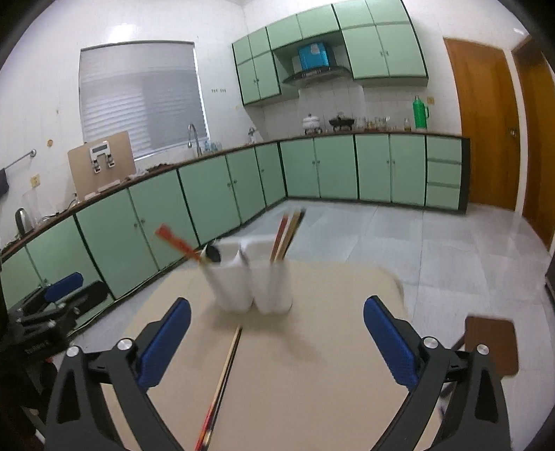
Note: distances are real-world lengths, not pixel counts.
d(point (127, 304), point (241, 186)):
1.47 m
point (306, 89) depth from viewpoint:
2.47 m
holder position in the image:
(252, 278)
